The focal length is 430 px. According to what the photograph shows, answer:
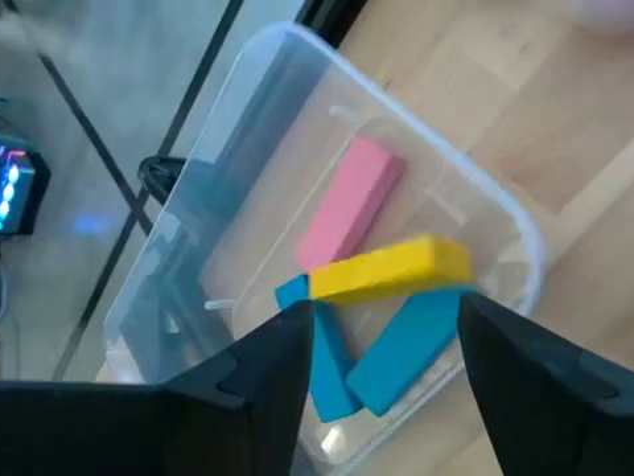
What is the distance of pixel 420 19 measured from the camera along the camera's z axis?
20.9cm

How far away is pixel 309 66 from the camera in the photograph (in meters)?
0.24

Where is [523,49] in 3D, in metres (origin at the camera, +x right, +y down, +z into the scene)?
(0.089, -0.081, 0.180)

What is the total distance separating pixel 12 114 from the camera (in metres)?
2.90

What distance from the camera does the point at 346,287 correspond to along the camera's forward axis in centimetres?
19.3

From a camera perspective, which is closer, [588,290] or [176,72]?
[588,290]

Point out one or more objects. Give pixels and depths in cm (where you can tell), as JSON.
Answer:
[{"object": "yellow block", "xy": [388, 269], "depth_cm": 17.6}, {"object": "clear bin", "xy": [182, 286]}]

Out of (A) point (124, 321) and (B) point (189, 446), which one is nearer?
(B) point (189, 446)

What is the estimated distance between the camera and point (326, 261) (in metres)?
0.22

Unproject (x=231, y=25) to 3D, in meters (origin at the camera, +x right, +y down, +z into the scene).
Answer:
(-0.308, -0.768, 1.563)

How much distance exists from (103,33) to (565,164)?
250.1 centimetres

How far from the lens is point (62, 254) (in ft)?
8.01

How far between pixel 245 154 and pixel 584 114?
0.18m

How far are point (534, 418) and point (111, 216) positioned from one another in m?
2.27

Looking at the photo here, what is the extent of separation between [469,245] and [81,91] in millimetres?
2606

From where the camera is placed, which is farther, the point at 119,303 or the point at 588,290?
the point at 119,303

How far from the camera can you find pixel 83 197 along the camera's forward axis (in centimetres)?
228.1

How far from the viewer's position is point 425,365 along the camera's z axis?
7.41 inches
